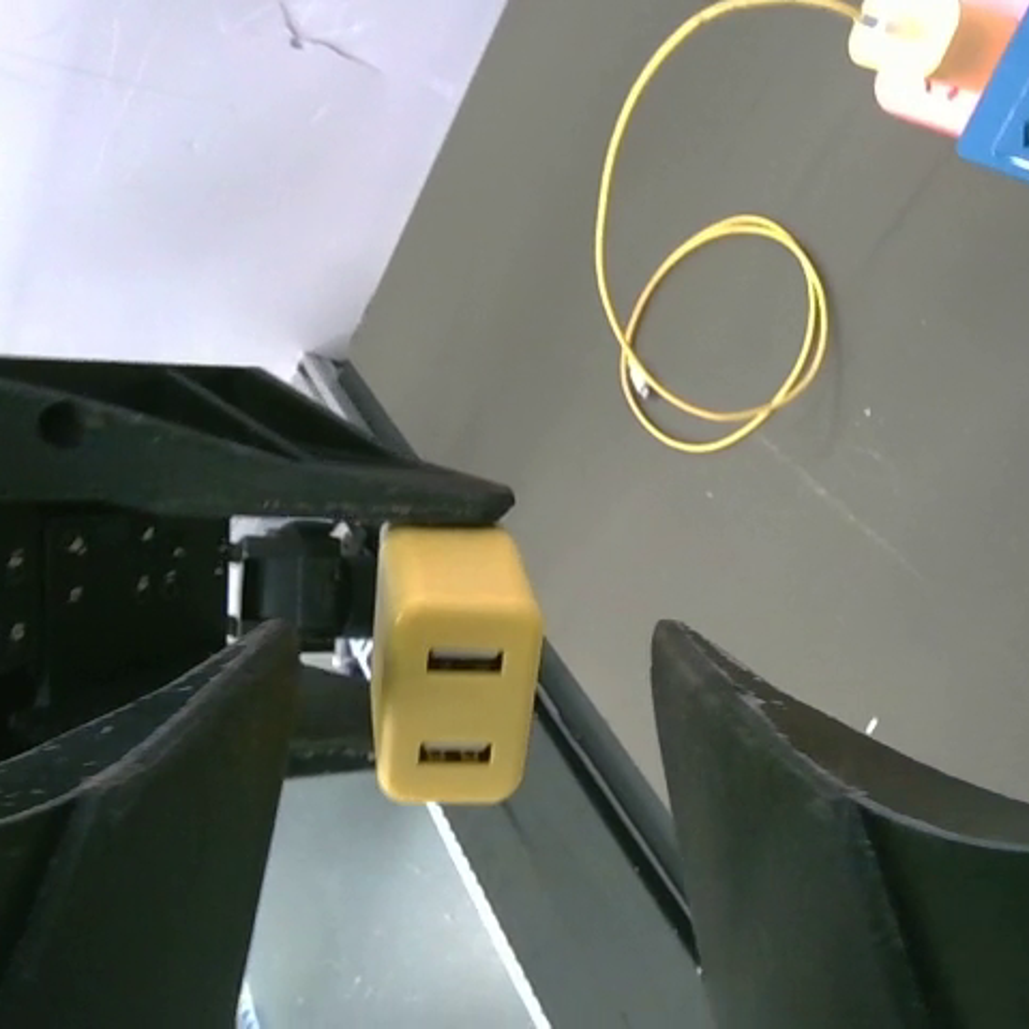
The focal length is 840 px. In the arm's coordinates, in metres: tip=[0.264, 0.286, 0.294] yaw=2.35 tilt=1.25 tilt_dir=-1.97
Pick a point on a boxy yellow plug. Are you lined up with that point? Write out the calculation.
Boxy yellow plug: at (459, 620)
Where the gripper would land if lowered vertically: (474, 635)
Offset right in the image ≈ 0.008 m
Offset up in the image ≈ 0.001 m
Image right, in the arm's axes = (cos(yaw), sin(yaw)) = (cos(2.35), sin(2.35)) = (-0.703, 0.711)
Image up, in the arm's axes = (-sin(yaw), cos(yaw)) = (-0.711, -0.703)
Move = offset right × image right + offset up × image up = 0.008 × (-0.703, 0.711) + 0.001 × (-0.711, -0.703) = (-0.006, 0.005) m
Goal = tip + move = (0.264, 0.286) + (-0.006, 0.005) = (0.258, 0.291) m
Length of the move = √((-0.006)² + 0.005²) = 0.008 m
Lined up (within 0.02 m)? 0.008 < 0.02, so yes
